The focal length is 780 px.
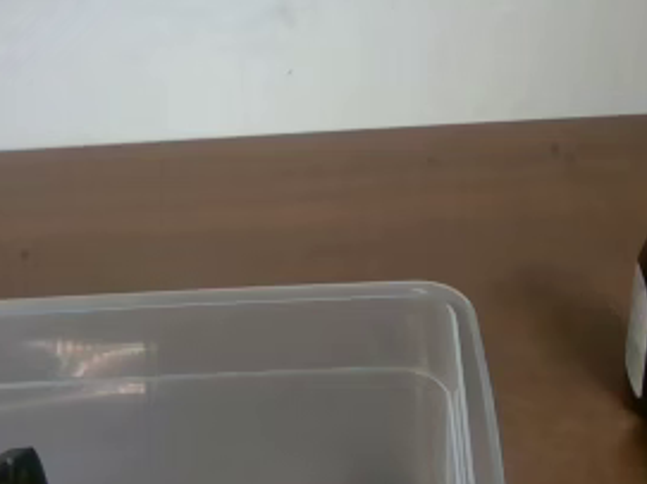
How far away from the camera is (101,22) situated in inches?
24.15

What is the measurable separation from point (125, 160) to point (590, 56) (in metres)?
0.373

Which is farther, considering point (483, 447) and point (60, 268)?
point (60, 268)

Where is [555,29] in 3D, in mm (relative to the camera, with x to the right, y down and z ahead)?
(180, -165, 576)

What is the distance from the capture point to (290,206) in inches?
20.94

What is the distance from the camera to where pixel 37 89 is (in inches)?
25.40

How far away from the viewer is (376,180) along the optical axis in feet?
1.803

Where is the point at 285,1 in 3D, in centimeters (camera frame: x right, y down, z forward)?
(-2.8, -18.4, 59.1)

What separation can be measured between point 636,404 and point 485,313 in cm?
9.4

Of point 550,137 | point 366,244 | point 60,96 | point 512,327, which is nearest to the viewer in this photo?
point 512,327

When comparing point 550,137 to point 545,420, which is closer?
point 545,420

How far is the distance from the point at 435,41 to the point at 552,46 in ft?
0.301

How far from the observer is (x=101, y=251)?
0.506 metres

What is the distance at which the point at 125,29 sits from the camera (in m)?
0.614

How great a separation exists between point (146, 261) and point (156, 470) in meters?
0.199

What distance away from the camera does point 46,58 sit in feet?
2.072

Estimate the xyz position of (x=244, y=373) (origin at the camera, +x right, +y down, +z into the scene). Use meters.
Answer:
(-0.027, 0.046, 0.282)

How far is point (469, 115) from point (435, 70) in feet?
0.157

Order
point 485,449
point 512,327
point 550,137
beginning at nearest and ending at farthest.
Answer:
point 485,449, point 512,327, point 550,137

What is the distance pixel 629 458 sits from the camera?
12.13 inches

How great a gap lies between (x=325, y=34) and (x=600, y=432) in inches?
15.26

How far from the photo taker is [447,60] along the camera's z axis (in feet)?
1.972

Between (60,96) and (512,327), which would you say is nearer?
(512,327)
